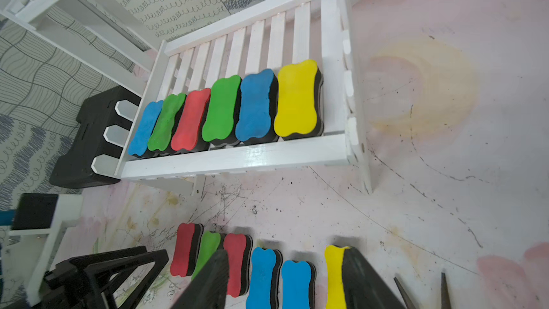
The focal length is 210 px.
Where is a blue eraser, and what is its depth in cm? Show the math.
Location: (137, 146)
Opposite edges: (135, 155), (154, 102)
Apparent span = sqrt((154 - 135)^2 + (155 - 102)^2) = 56 px
Real span: about 6.8 cm
Depth = focal length * real span / apparent span = 210 * 6.8 / 56 = 25.5 cm
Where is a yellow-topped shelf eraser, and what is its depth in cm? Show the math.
Location: (297, 122)
Opposite edges: (278, 99), (319, 99)
Apparent span = 319 - 278 = 41 px
Real span: about 3.7 cm
Depth = focal length * real span / apparent span = 210 * 3.7 / 41 = 19.0 cm
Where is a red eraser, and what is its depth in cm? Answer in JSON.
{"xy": [238, 242], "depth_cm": 30.4}
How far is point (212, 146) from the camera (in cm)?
23.2
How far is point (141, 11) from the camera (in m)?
0.620
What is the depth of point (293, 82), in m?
0.194
